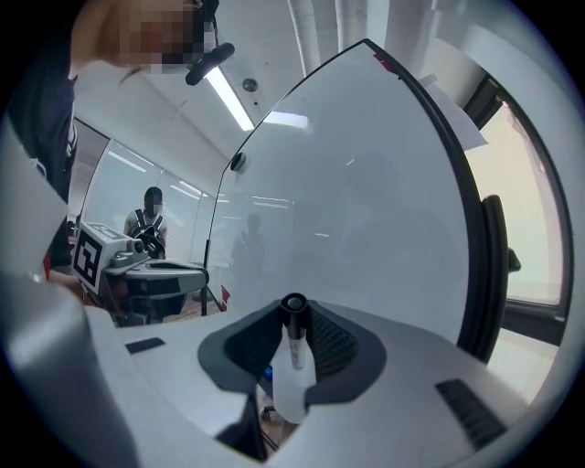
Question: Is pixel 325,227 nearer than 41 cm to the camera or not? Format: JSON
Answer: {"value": true}

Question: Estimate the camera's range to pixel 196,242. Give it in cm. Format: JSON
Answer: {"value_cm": 287.0}

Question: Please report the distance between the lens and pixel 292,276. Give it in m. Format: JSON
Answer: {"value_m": 0.249}

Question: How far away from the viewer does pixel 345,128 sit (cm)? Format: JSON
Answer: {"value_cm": 20.5}

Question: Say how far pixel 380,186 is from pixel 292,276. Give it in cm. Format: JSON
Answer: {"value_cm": 20.3}

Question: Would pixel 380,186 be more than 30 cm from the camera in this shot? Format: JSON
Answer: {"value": false}

